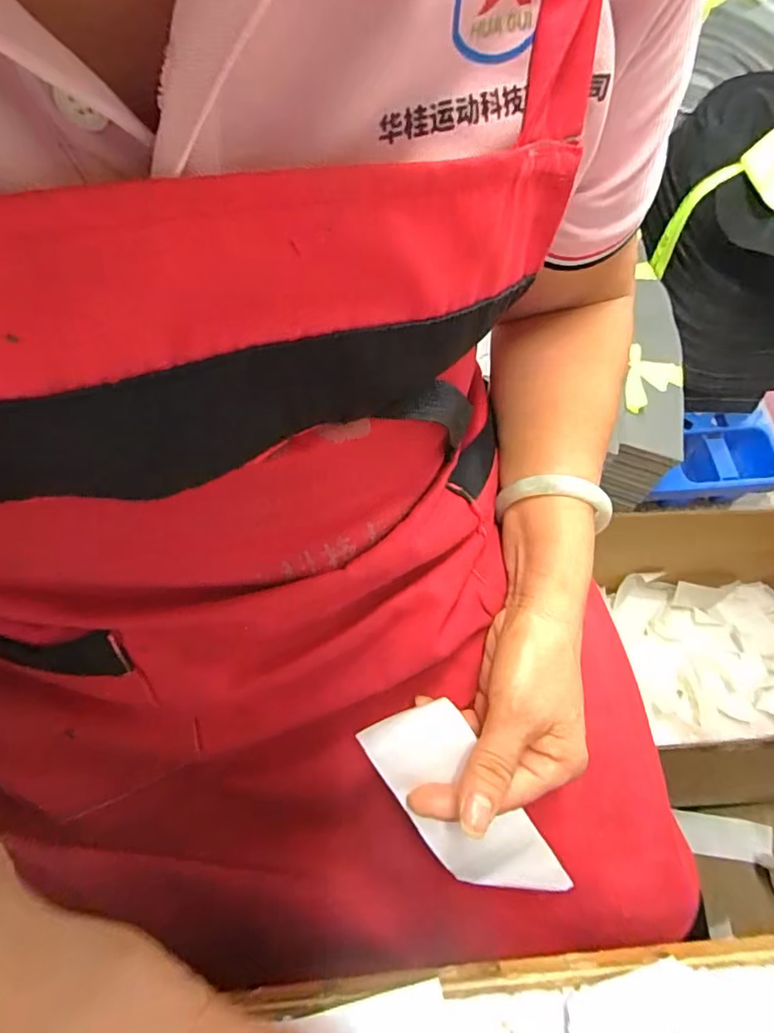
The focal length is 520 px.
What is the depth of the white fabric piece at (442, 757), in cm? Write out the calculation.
Edge pixels: (404, 710), (524, 890)
Physical span ≈ 11.6 cm
Span in pixels = √((524 − 404)² + (890 − 710)²) = 216 px
Depth = focal length × physical span ÷ span in pixels = 520 × 11.6 ÷ 216 = 27.9 cm
